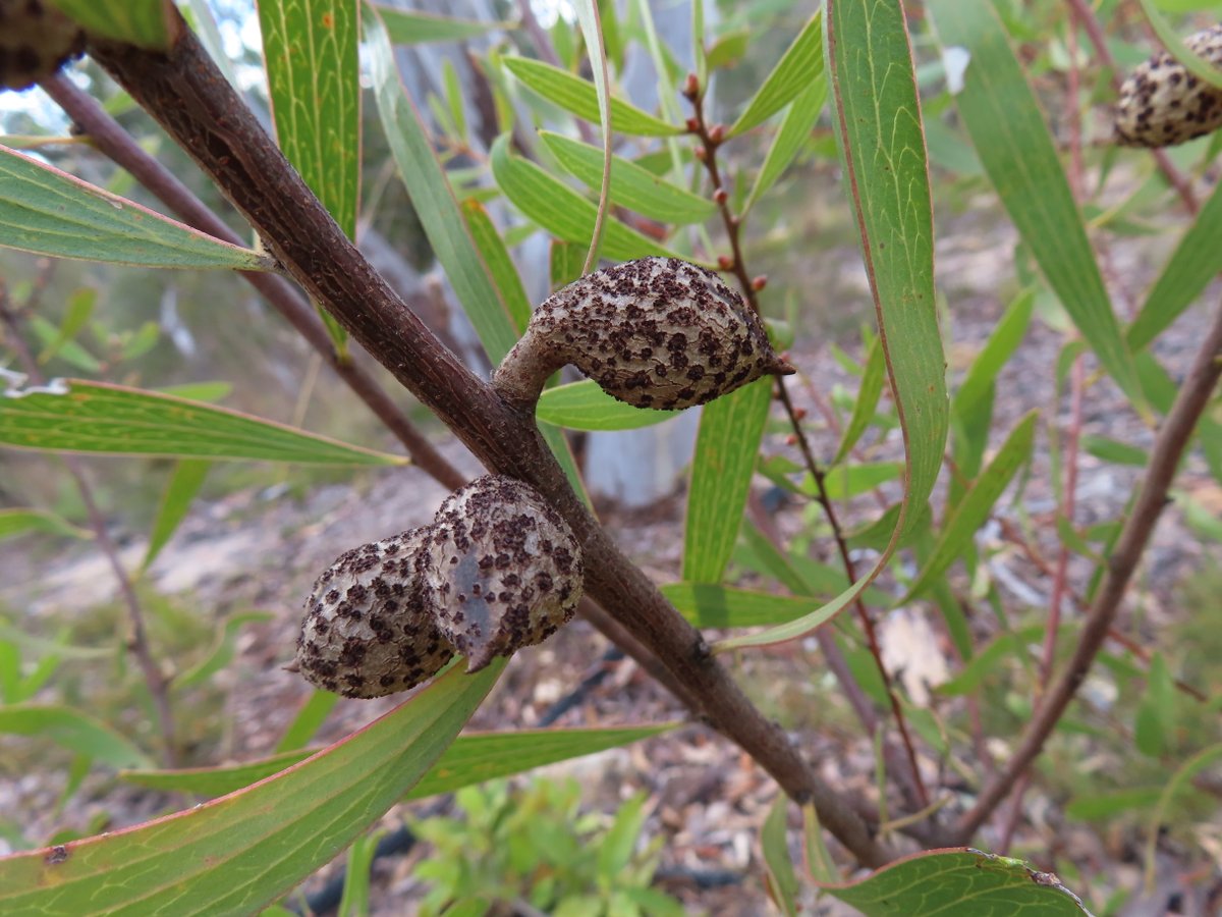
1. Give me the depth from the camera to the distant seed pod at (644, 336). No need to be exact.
0.08 metres
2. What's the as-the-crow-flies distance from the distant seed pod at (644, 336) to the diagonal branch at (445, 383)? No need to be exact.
0.02 metres
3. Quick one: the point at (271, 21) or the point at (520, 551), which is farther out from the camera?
the point at (271, 21)
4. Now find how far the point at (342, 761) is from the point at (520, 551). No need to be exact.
0.03 metres
